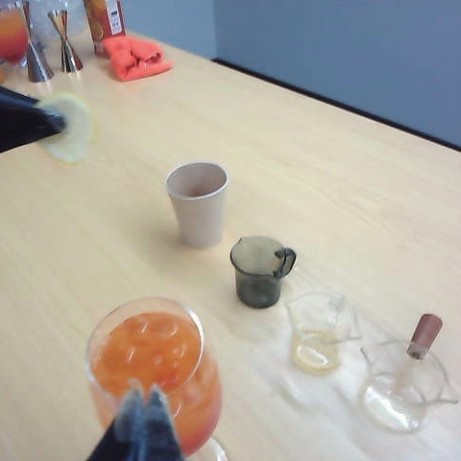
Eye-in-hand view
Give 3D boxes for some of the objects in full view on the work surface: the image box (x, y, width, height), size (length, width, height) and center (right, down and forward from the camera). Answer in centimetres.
- gray measuring cup: [230, 236, 66, 72], [6.2, 6.1, 6.3], [3.3, 4.8, 48.9] cm

